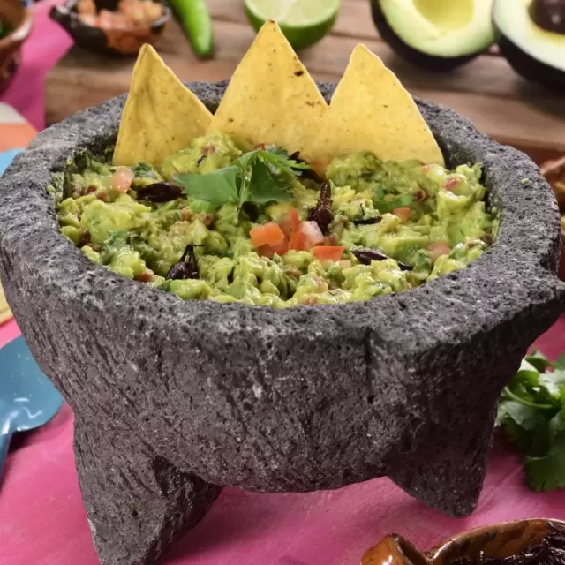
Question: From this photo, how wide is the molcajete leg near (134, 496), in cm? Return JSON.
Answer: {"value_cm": 4.9}

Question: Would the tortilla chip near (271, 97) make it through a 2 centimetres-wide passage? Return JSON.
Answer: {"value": false}

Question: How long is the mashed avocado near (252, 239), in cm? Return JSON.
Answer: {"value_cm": 14.8}

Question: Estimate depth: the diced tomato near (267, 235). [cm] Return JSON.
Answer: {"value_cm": 43.7}

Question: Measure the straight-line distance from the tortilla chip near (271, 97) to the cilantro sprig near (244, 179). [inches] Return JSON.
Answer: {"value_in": 2.0}

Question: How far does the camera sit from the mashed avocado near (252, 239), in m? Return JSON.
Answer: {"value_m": 0.437}

